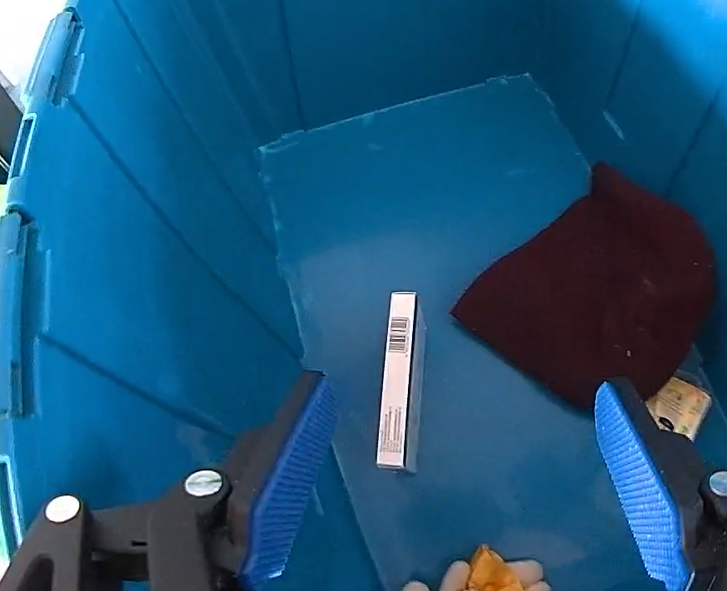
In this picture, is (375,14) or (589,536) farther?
(375,14)

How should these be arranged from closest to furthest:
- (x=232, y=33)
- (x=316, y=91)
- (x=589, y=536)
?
(x=589, y=536) → (x=232, y=33) → (x=316, y=91)

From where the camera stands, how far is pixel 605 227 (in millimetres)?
385

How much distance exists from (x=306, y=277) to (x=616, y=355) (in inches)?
10.28

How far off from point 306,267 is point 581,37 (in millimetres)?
318

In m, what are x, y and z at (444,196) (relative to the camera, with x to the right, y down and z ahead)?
(0.071, -0.088, 0.448)

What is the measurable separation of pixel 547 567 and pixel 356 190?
1.167 ft

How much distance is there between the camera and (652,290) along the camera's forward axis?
13.95 inches

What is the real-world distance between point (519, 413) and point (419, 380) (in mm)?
80

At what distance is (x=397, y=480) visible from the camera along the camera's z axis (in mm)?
363

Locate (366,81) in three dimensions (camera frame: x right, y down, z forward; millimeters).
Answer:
(-2, -201, 457)

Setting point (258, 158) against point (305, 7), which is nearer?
point (305, 7)

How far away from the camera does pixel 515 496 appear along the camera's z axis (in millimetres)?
346

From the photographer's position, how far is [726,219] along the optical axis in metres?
0.290

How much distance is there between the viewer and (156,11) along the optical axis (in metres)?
0.276

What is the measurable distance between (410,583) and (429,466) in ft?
0.299

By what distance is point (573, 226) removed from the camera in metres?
0.393

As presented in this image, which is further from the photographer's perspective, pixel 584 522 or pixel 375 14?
pixel 375 14

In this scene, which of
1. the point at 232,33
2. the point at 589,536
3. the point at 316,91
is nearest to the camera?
the point at 589,536

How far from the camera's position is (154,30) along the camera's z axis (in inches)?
10.49

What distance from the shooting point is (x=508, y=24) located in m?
0.425

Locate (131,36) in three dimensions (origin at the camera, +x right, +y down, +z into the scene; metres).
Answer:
(-0.135, -0.136, 0.237)

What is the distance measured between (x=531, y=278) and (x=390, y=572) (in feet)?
0.828
